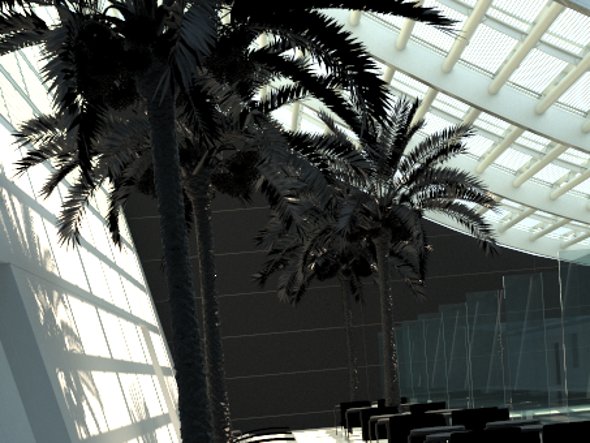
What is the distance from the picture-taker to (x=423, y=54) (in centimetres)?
2271

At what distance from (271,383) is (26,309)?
21.0 metres

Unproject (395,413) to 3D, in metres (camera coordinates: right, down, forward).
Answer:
(1.91, 3.56, 21.47)

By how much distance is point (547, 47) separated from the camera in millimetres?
19770

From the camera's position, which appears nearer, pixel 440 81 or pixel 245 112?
pixel 245 112

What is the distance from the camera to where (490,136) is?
25770 mm

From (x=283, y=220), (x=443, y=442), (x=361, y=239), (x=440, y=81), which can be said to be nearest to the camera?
(x=443, y=442)

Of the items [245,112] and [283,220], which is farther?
[283,220]

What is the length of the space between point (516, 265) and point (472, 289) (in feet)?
4.99

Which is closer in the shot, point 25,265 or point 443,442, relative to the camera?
point 443,442

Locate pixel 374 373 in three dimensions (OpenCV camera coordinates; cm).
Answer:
(241, 448, 3450)

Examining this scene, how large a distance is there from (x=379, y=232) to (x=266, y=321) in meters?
12.3

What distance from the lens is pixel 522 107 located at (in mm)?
22629

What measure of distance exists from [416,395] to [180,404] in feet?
55.7

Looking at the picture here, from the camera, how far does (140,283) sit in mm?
31954

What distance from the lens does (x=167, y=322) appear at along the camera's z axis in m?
34.5

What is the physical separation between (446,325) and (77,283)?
6600mm

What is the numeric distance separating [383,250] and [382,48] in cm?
375

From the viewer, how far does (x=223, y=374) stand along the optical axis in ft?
51.6

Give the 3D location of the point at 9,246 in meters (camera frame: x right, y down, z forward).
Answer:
(-3.47, 0.32, 14.28)

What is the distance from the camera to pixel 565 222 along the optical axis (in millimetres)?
30705

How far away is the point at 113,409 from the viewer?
18204mm

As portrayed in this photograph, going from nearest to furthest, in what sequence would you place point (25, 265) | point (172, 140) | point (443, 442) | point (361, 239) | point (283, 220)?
point (172, 140) → point (443, 442) → point (25, 265) → point (283, 220) → point (361, 239)
